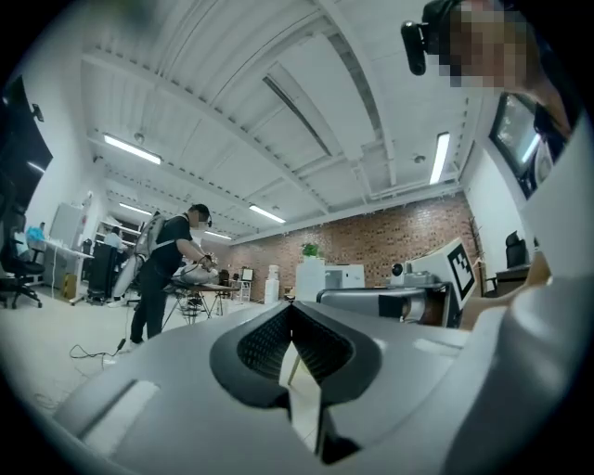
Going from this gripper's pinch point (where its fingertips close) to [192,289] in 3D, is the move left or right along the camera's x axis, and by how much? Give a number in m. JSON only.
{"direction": "left", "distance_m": 0.882}

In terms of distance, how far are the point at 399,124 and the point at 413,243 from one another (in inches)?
91.04

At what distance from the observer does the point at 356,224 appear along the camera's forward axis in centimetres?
335.1

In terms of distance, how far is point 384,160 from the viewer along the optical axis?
2.145 meters

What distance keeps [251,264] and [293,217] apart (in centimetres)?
251.4

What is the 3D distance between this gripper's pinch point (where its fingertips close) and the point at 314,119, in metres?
2.006

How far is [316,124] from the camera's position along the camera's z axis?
1.515 meters

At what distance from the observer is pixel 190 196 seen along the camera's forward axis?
3.319 metres

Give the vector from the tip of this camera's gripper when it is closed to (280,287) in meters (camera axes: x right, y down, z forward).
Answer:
(-0.440, 1.606, 4.116)

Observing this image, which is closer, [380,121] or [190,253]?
[190,253]

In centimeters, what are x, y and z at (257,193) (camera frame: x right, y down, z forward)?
(-92.8, -102.8, 339.0)

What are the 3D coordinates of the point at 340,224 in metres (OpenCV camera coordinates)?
(1.213, -0.273, 3.629)

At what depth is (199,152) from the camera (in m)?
2.079

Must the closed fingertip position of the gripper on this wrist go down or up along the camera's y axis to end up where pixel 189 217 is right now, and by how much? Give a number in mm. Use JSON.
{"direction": "up", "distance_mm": 203}

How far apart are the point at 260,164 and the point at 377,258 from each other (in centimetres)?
316.8

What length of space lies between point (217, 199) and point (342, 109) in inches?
141.36

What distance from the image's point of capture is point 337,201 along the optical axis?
369.7 centimetres

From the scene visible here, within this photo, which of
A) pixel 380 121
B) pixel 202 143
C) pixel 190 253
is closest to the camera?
pixel 190 253

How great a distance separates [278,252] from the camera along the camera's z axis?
4.648 m

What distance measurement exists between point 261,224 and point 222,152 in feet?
10.757

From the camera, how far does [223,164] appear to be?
8.015 ft

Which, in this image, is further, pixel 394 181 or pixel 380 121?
pixel 394 181

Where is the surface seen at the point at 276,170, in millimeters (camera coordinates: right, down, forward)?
(-340, -1186, 2452)

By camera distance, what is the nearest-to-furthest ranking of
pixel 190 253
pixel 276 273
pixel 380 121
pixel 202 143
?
pixel 190 253
pixel 380 121
pixel 202 143
pixel 276 273

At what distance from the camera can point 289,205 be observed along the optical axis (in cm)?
396.0

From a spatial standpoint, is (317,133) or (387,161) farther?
(387,161)

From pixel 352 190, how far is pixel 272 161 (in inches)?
79.11
